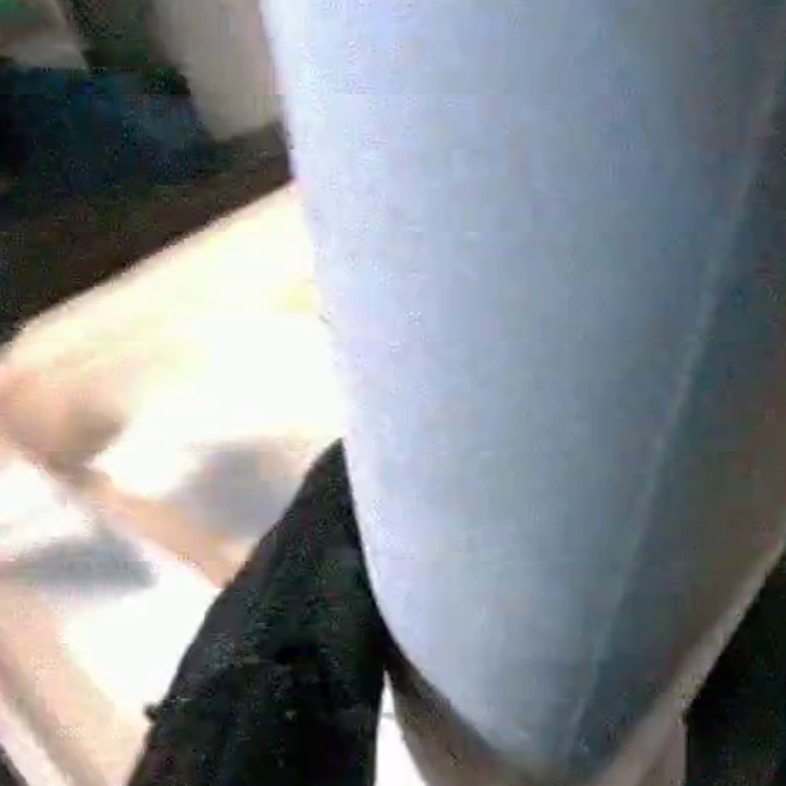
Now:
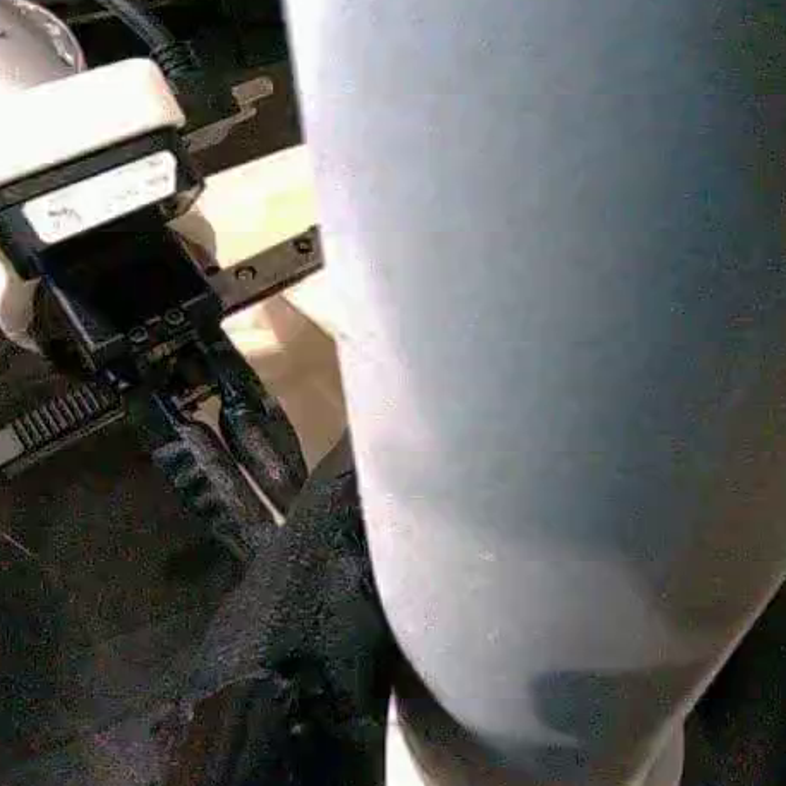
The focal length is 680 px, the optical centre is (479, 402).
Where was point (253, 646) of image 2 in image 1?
on the gripper
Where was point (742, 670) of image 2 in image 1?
on the gripper
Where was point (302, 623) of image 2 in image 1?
on the gripper
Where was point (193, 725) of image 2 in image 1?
on the gripper
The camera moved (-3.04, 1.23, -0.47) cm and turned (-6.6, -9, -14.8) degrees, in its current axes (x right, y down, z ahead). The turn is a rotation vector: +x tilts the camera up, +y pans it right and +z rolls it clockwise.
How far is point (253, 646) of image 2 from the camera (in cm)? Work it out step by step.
Same point in image 1: it moves with the camera, so can't triangulate
Depth by eye ≈ 6.8 cm
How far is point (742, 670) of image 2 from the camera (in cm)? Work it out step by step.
Same point in image 1: it moves with the camera, so can't triangulate
Depth by eye ≈ 7.8 cm
